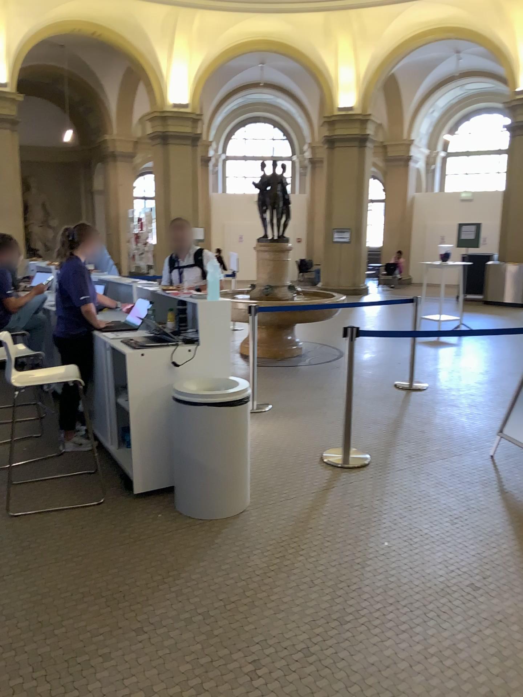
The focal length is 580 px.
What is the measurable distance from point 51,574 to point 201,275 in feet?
9.01

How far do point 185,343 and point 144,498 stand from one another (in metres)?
0.98

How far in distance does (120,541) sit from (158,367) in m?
1.01

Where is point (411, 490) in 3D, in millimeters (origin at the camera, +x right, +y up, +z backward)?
(930, -899, -3621)

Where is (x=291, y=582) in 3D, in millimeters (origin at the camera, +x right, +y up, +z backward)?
(132, -1080, -2646)

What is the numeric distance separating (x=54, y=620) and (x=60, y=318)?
2177 millimetres

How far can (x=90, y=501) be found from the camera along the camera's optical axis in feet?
11.3

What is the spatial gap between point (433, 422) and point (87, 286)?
9.78 ft

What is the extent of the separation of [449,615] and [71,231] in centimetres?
330

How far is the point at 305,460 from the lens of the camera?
4.09 meters

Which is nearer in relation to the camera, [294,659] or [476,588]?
[294,659]

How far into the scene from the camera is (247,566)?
2770 mm

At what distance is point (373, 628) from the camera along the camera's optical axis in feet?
7.70

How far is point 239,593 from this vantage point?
2.56 metres

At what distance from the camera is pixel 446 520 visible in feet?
10.6

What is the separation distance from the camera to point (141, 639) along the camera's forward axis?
2262 millimetres

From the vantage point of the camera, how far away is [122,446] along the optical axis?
3744 mm

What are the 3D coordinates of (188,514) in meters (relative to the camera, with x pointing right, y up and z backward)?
(-0.42, -0.94, -3.25)

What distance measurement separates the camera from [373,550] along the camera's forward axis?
115 inches
